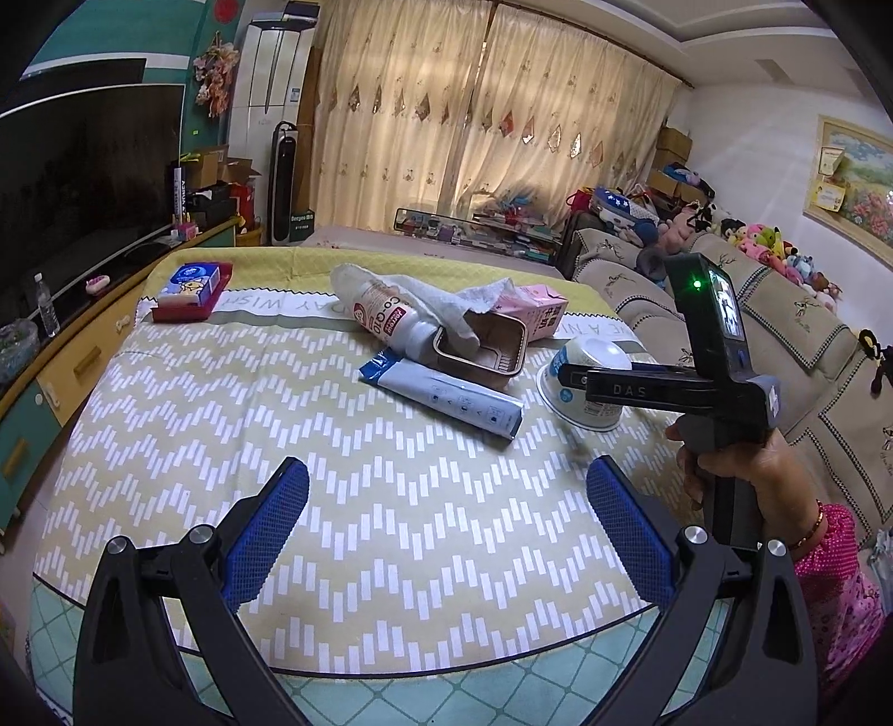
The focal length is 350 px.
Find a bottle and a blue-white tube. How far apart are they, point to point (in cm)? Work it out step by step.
Bottle: at (391, 324), depth ≈ 28.9 cm
Blue-white tube: at (447, 397), depth ≈ 25.1 cm
Gap in the image plane ≈ 7.5 cm
Depth gap = 28.9 − 25.1 = 3.8 cm
Distance = √(gap in the image plane² + depth gap²) = √(7.5² + 3.8²) = 8.4 cm
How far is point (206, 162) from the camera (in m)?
1.363
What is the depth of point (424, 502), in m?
0.200
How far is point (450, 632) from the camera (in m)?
0.137
